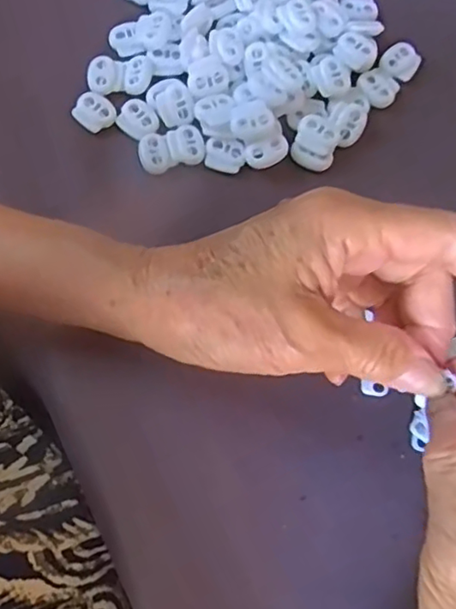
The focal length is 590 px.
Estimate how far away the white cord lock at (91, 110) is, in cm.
31.0
